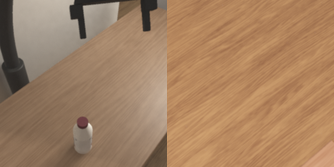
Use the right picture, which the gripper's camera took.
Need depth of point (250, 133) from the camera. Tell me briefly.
158 centimeters, roughly.
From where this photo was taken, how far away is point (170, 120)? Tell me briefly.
That's 161 centimeters.
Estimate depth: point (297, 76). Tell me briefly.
Maybe 175 centimeters.
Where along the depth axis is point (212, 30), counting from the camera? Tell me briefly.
That's 190 centimeters.
